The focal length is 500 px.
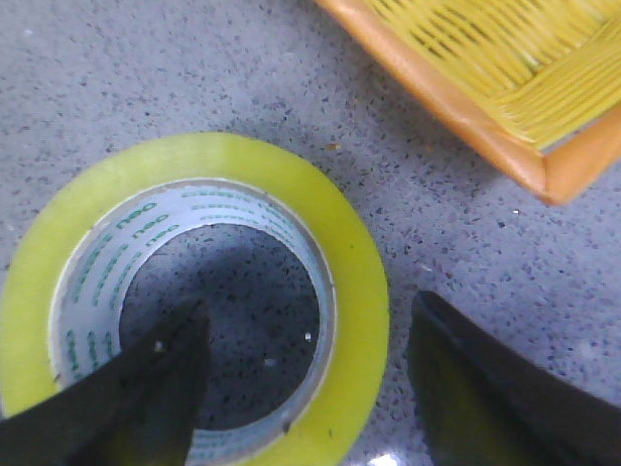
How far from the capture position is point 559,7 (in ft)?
0.69

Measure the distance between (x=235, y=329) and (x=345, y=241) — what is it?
2.53 inches

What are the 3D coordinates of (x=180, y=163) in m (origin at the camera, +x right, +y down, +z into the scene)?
(-0.040, -0.021, 0.152)

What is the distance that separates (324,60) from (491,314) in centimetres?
12.4

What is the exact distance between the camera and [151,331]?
9.3cm

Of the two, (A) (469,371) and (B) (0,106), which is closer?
(A) (469,371)

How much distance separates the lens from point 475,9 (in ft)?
0.69

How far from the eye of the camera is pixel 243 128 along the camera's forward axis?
0.20 m

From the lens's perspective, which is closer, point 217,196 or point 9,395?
point 9,395

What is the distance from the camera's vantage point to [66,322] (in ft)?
0.47

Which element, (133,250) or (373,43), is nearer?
(373,43)

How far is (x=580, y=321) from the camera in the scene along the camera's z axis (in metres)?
0.19

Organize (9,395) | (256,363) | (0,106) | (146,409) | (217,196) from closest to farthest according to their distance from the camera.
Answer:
(146,409) → (9,395) → (217,196) → (256,363) → (0,106)

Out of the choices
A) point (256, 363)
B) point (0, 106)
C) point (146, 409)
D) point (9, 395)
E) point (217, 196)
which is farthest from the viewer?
point (0, 106)

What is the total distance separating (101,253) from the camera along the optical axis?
0.513 feet

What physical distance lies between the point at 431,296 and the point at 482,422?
0.04 meters

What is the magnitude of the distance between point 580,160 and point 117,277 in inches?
5.97

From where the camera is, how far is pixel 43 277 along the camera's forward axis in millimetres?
142

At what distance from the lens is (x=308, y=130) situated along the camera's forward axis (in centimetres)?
20.5

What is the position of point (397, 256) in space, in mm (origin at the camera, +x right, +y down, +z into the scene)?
(34, 9, 195)

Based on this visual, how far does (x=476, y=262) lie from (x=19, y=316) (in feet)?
0.51

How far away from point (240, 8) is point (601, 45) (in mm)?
147

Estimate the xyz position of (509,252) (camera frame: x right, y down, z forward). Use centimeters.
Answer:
(7.8, 0.8, 19.7)
